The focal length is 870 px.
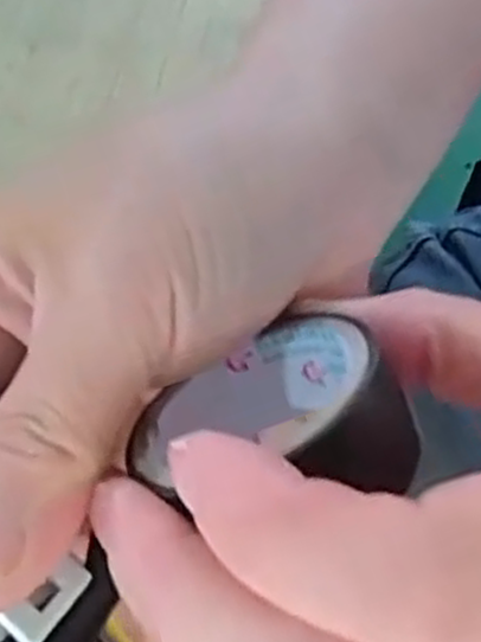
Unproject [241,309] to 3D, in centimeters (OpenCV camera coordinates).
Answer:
(0.0, -0.2, 15.4)

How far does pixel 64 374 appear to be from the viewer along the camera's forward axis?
0.14m

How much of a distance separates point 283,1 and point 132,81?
0.401 feet

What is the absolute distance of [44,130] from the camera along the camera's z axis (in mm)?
318

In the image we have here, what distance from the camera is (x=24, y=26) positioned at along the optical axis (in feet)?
1.13

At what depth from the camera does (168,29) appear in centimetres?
34.7

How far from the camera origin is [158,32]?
0.35 m

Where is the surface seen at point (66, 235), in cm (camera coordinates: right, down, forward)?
(-3.2, -1.6, 15.6)

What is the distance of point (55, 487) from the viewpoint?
0.466 feet

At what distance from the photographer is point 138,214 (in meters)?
0.15

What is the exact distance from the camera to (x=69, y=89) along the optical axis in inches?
12.90

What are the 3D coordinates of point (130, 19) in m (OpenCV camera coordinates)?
(-0.046, -0.126, 0.349)

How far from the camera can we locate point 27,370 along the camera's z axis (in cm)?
14.6
